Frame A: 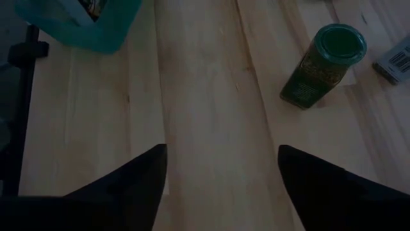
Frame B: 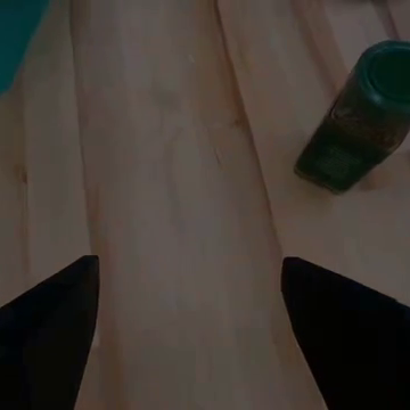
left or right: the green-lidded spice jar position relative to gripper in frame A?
right
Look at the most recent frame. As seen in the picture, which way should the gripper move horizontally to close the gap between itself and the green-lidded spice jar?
right
